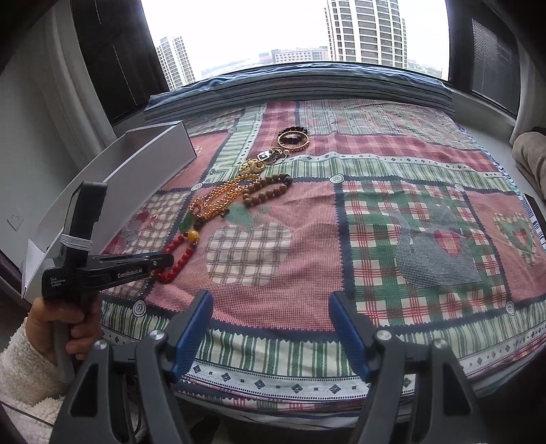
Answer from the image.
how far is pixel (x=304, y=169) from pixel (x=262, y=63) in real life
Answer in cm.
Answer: Approx. 65 cm.
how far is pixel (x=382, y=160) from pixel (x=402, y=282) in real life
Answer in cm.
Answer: Approx. 24 cm.
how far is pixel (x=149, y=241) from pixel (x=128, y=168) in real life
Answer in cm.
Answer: Approx. 15 cm.
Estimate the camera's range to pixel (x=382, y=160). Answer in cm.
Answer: Approx. 33 cm.
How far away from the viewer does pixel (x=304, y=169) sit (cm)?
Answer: Approx. 34 cm.
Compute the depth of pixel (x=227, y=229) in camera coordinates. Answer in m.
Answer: Approx. 0.29 m.
